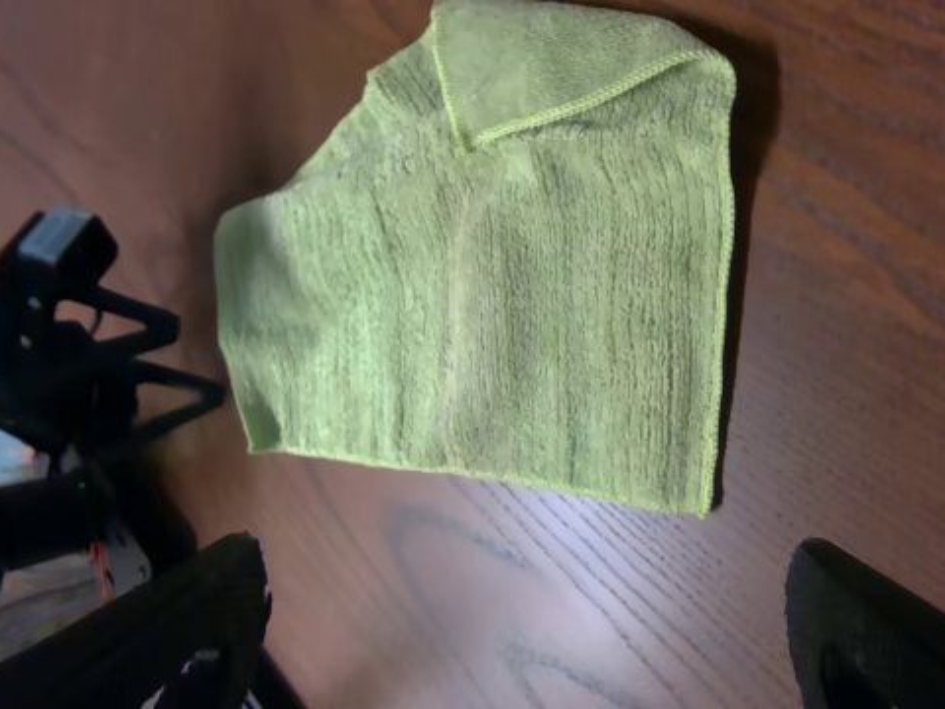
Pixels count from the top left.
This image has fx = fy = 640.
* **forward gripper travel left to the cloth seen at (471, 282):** 8.4 in.
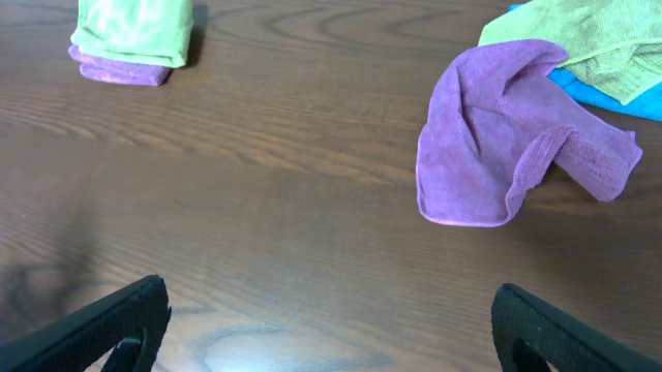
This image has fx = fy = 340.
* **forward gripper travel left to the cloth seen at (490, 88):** 11.4 in.
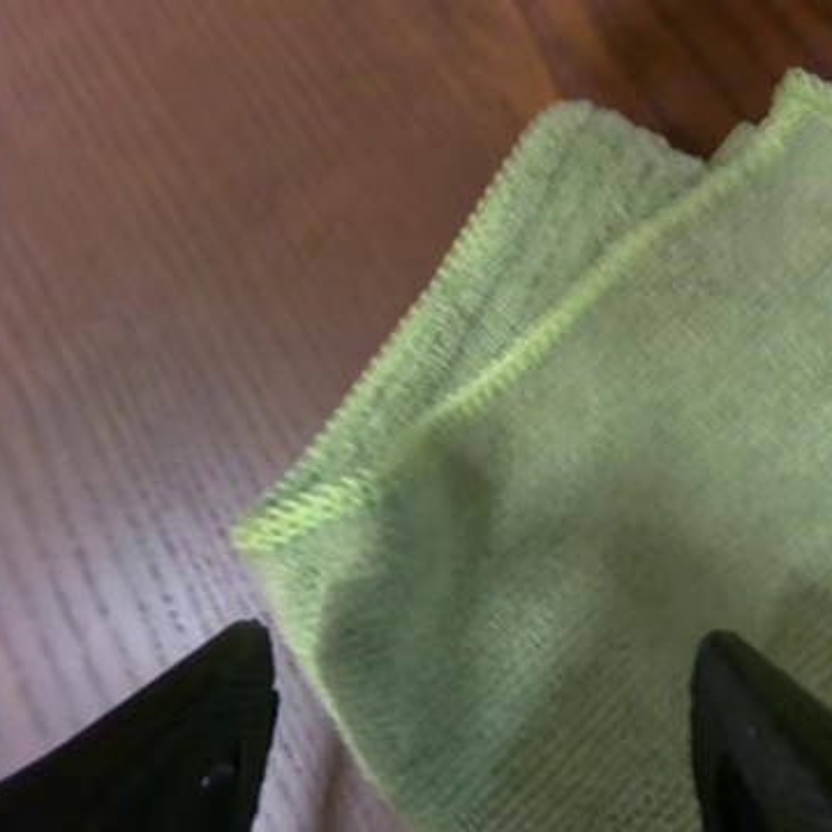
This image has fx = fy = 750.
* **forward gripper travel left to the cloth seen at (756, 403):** 1.4 in.
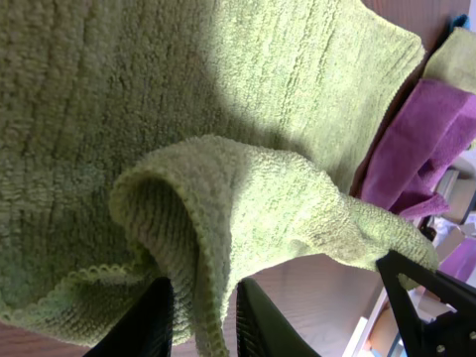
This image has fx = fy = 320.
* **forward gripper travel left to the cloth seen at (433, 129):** 9.6 in.
